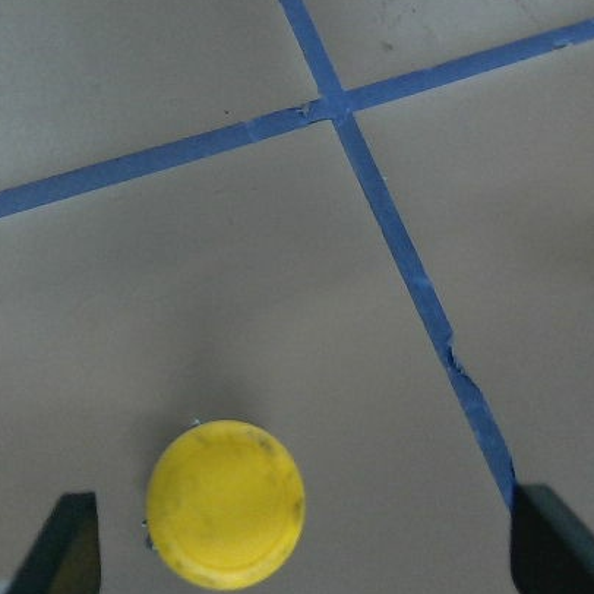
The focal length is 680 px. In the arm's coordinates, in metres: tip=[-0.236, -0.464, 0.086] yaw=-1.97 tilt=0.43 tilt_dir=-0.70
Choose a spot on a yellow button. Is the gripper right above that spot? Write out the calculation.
Yellow button: pixel (226, 498)
Going straight down, the gripper lands at: (290, 508)
Error right in the picture ≈ -0.016 m
Error up in the picture ≈ 0.003 m
Picture right, in the arm's axes = (cos(yaw), sin(yaw)) = (cos(-1.97), sin(-1.97)) = (-0.389, -0.921)
Picture up, in the arm's axes = (-sin(yaw), cos(yaw)) = (0.921, -0.389)
Move = error right · picture right + error up · picture up = -0.016 · (-0.389, -0.921) + 0.003 · (0.921, -0.389) = (0.009, 0.014) m
Goal = tip + move = (-0.236, -0.464) + (0.009, 0.014) = (-0.227, -0.450) m
Length of the move = √(0.009² + 0.014²) = 0.017 m
Lined up (within 0.02 m)? 0.017 < 0.02, so yes
